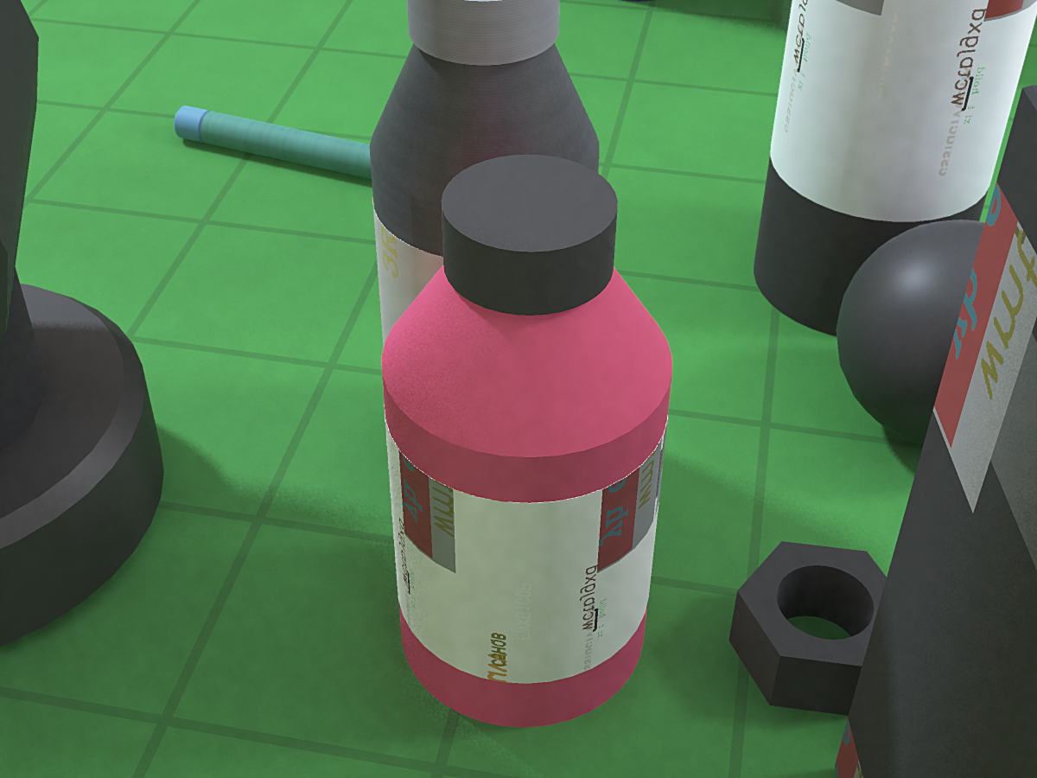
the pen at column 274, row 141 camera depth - 447 mm
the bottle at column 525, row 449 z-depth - 235 mm
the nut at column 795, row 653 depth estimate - 280 mm
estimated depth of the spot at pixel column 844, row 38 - 334 mm
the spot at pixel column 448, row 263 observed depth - 234 mm
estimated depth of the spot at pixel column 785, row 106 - 364 mm
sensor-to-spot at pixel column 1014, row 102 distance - 488 mm
